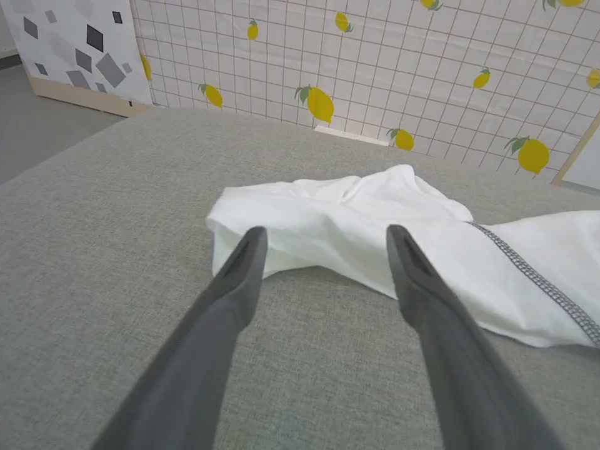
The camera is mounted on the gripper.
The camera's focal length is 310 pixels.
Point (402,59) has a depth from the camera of 72.2 cm.
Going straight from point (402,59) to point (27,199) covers 77.2 cm.
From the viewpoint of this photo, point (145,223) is 23.1 cm away.
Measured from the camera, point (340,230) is 17.8 cm away.
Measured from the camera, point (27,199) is 24.9 cm away.
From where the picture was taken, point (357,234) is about 17.7 cm away.
